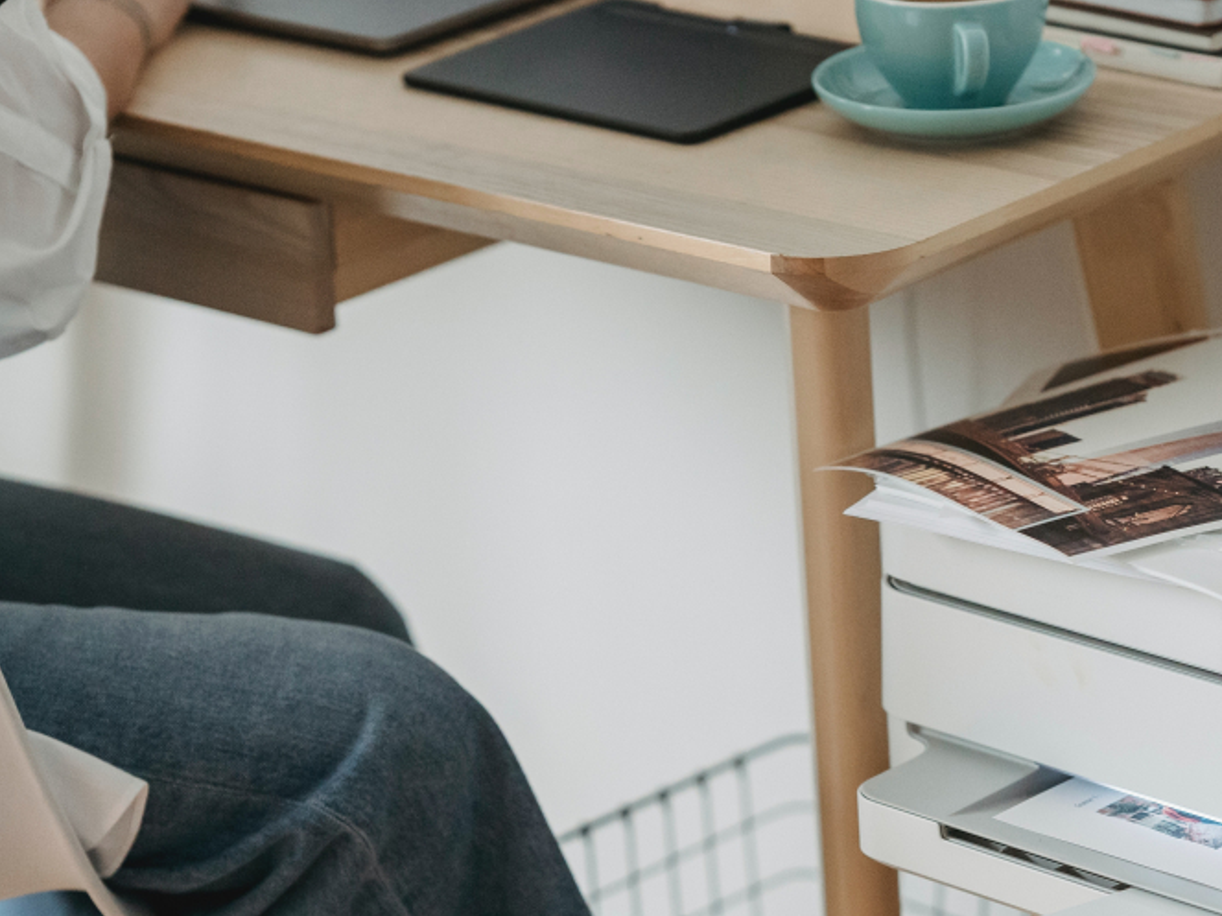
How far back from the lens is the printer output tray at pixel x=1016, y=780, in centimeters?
The printer output tray at pixel x=1016, y=780 sits about 173.3cm away.
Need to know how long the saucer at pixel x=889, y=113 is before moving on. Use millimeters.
That's around 145mm.
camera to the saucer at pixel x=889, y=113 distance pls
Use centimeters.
That's 180.9cm.
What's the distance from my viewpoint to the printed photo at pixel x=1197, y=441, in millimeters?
Estimated at 1728mm.
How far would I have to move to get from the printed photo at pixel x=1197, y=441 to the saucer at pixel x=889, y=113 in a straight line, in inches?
~9.9in
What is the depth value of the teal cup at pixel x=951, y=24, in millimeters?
Around 1786mm.
